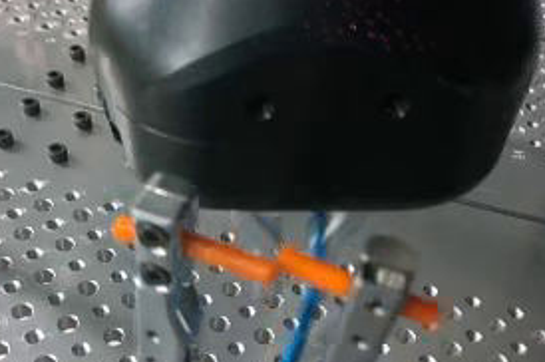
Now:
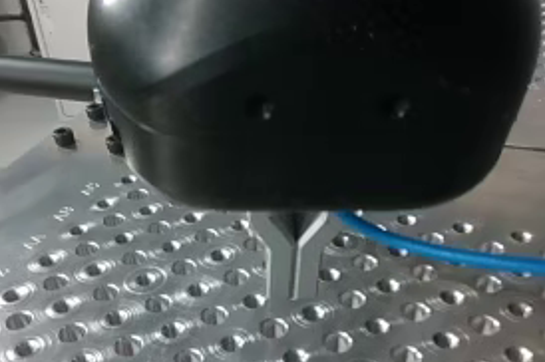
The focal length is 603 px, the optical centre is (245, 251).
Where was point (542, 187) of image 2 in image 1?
out of view
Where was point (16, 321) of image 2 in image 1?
out of view
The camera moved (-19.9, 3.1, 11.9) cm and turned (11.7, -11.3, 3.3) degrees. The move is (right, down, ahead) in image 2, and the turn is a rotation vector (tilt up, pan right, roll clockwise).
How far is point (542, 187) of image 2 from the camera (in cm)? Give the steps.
Same point in image 1: out of view, so can't triangulate
Depth ~ 24.3 cm
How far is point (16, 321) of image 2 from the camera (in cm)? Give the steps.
Same point in image 1: out of view, so can't triangulate
Depth ~ 19.5 cm
